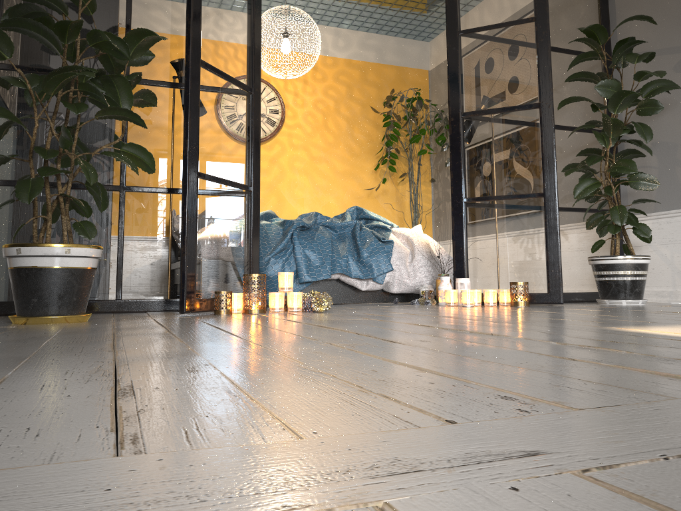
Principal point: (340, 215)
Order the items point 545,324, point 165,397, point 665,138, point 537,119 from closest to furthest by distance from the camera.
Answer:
point 165,397 → point 545,324 → point 537,119 → point 665,138

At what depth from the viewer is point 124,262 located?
9.86 feet

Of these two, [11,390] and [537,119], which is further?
[537,119]

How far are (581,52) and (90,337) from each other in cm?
391

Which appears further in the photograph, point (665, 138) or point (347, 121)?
point (347, 121)

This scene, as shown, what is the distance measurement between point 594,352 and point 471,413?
0.66 metres

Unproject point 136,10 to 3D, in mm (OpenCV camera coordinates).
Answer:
(-1100, -1099, 3166)

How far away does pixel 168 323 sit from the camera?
2.14m

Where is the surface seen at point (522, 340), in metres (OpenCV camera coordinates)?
(0.44, 0.30, 1.41)

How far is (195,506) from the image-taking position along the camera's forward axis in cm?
37

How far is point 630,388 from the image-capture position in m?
0.78

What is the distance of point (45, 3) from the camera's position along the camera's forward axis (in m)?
2.50

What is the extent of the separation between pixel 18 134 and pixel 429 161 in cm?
471

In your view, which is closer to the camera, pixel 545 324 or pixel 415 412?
pixel 415 412

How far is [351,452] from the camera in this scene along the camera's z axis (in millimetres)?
488

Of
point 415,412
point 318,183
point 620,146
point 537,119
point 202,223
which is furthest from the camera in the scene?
point 318,183

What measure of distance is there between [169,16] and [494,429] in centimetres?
316

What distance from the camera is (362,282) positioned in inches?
154

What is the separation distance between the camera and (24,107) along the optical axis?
2.92 m

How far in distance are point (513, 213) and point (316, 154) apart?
10.1 ft

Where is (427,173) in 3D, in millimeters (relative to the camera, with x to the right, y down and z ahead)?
(998, -475, 6769)

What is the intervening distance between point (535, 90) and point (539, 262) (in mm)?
1057

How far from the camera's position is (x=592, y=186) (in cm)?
350
